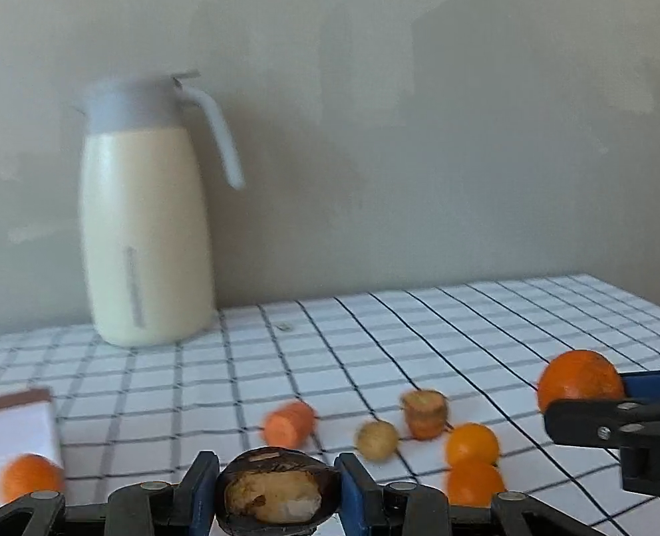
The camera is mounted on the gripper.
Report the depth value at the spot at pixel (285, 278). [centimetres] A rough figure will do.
About 61 cm
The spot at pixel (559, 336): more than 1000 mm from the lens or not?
No
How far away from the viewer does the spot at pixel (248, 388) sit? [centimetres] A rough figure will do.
About 39 cm
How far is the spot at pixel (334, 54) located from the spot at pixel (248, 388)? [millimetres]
About 409 mm
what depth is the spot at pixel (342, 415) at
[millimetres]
About 346 mm
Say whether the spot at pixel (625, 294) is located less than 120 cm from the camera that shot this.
Yes
